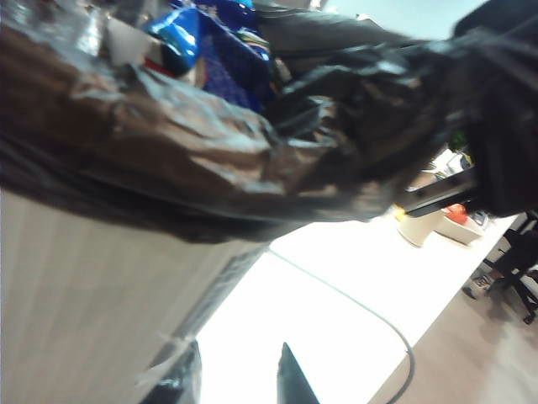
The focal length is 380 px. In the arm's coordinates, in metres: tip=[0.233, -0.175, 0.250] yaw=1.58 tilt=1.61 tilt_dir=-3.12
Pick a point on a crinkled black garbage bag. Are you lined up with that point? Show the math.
Crinkled black garbage bag: pixel (128, 145)
Where the gripper would land if it went straight down: below the image
Gap right in the image: about -0.044 m
Gap up in the image: about 0.022 m
Image right, in the arm's axes = (cos(yaw), sin(yaw)) = (cos(1.58), sin(1.58)) = (-0.009, 1.000)
Image up, in the arm's axes = (-sin(yaw), cos(yaw)) = (-1.000, -0.009)
Move = gap right * image right + gap up * image up = -0.044 * (-0.009, 1.000) + 0.022 * (-1.000, -0.009) = (-0.022, -0.044) m
Goal = tip + move = (0.233, -0.175) + (-0.022, -0.044) = (0.211, -0.219) m
Distance to move = sqrt((-0.022)^2 + (-0.044)^2) = 0.049 m
Lined up (within 0.02 m)? 0.049 >= 0.02, so no
